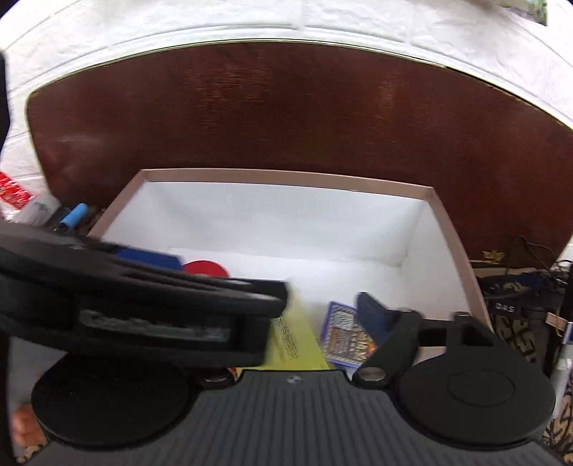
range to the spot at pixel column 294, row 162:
10.3 inches.
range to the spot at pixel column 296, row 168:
10.4 inches.
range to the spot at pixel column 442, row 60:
8.0 inches.
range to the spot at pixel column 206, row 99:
8.8 inches.
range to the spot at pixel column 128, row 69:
7.8 inches.
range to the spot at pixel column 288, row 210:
10.8 inches.
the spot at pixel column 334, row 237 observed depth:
11.6 inches.
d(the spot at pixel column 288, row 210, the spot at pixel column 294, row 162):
1.9 inches.
